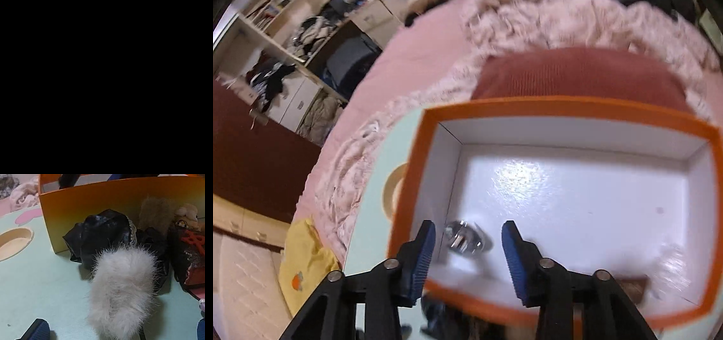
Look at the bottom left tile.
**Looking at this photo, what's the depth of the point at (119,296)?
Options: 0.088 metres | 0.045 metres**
0.088 metres

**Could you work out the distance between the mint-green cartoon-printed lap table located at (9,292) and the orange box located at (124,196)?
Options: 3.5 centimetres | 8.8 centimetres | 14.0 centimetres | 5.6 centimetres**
14.0 centimetres

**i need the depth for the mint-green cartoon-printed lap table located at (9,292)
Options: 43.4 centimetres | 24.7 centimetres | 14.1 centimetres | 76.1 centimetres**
14.1 centimetres

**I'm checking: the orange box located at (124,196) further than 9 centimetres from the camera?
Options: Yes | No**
Yes

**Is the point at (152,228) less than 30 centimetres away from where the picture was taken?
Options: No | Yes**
Yes

